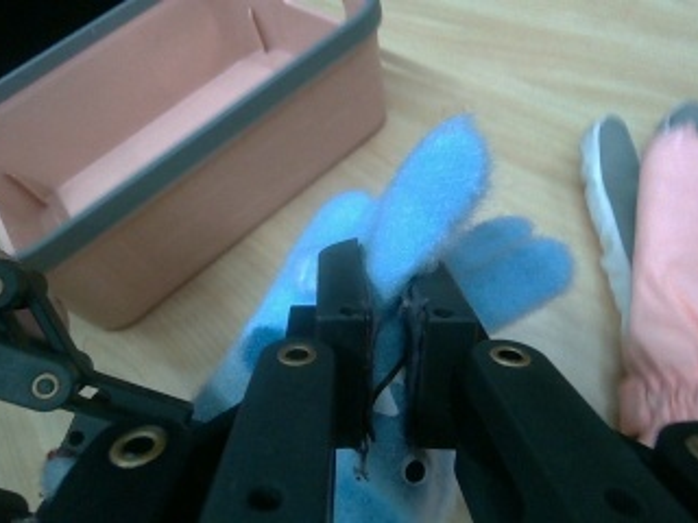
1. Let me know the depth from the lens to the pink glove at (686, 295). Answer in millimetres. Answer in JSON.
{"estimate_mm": 181}
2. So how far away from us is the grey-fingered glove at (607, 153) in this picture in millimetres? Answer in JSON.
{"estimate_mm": 243}
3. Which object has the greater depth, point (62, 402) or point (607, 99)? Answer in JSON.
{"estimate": "point (607, 99)"}
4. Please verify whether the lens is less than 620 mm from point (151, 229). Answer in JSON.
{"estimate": true}
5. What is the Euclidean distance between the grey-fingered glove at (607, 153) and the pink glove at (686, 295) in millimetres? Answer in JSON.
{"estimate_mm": 91}
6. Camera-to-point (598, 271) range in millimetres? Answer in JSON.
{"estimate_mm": 241}
